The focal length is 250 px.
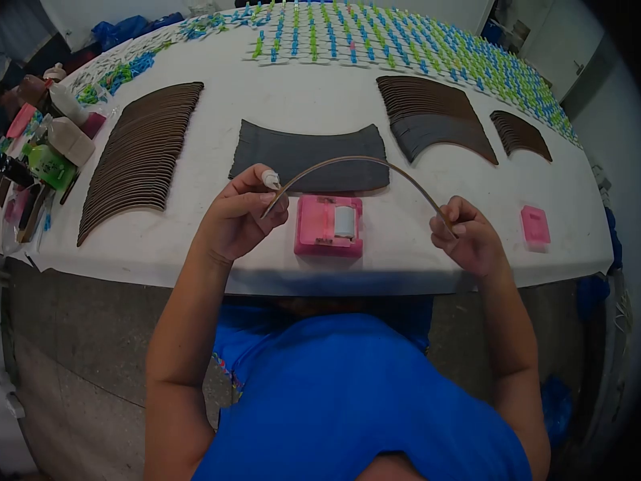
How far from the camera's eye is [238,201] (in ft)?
0.868

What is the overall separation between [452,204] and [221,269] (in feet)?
1.065

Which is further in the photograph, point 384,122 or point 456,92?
point 456,92

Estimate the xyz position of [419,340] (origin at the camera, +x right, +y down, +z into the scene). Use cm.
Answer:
(24.4, 23.8, 52.1)

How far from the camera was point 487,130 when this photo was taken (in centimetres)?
52.5

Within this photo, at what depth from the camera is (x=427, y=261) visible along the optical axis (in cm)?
42.5

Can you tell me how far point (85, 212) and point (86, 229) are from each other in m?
0.054

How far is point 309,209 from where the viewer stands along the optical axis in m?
0.401

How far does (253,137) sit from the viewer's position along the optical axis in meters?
0.470

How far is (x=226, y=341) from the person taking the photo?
18.53 inches

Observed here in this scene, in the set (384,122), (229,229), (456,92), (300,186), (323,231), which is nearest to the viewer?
(229,229)

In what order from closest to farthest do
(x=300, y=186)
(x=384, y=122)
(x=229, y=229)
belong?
(x=229, y=229) → (x=300, y=186) → (x=384, y=122)

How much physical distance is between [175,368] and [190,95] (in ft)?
2.071

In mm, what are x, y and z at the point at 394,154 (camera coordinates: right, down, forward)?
(159, -179, 480)

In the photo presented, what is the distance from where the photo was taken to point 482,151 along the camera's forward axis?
49.9cm

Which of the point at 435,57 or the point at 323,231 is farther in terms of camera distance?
the point at 435,57

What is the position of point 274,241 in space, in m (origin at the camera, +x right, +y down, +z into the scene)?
(-0.080, 0.002, 0.420)

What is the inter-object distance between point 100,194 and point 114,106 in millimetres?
390

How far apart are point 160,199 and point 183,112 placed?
0.251 metres

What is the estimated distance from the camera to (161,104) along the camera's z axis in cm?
49.4

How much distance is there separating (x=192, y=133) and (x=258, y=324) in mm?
474

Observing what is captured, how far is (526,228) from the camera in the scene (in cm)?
45.3

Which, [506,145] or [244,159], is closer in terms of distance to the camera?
[244,159]
